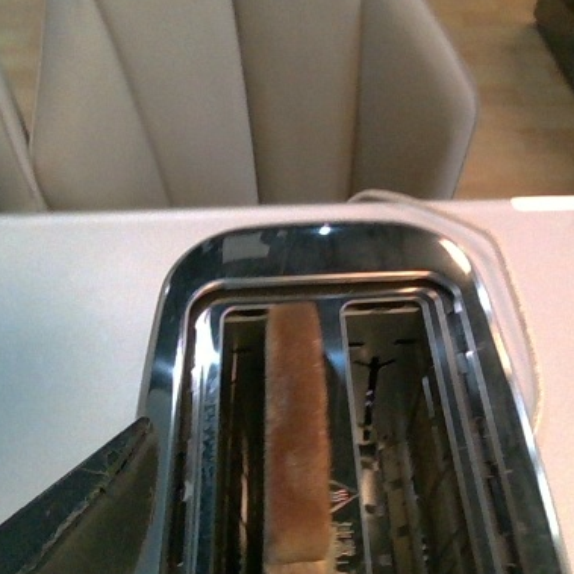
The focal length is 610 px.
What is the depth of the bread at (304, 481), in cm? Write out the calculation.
Real size ≈ 2.0 cm
Opposite edges: (263, 481), (327, 482)
Size in pixels = √((327 − 263)² + (482 − 481)²) = 64 px
Distance = focal length × real size ÷ size in pixels = 610 × 2.0 ÷ 64 = 19.1 cm
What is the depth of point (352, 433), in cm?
23.0
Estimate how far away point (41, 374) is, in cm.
46.5
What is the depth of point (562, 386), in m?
0.479
